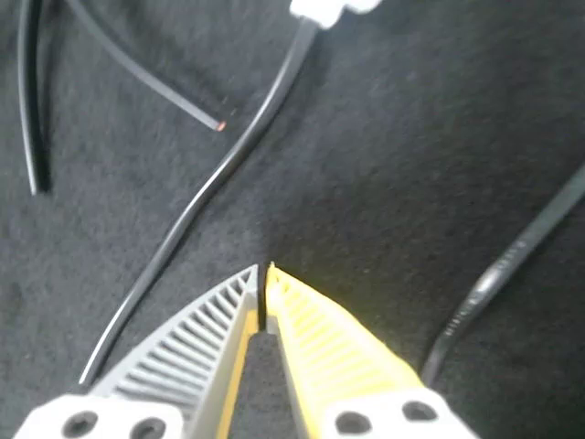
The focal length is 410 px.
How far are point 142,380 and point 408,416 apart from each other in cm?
5.1

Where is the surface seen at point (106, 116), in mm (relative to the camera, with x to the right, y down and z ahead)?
(-53, -29, 125)

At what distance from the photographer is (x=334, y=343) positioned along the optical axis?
0.094 metres

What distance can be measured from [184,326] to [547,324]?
3.99 inches

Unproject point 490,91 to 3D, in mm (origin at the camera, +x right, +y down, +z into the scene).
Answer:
(55, -33, 111)

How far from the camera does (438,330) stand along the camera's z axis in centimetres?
12.4

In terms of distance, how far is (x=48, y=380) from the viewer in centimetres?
14.4

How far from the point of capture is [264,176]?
0.401 feet

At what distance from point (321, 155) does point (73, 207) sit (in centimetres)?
7.9

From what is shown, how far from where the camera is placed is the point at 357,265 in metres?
0.123

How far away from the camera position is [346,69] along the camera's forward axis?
114mm

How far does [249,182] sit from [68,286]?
0.231 feet

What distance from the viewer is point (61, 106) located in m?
0.126

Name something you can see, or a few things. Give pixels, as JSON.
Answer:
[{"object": "black cable", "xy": [219, 174]}]

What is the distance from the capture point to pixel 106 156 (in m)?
0.127
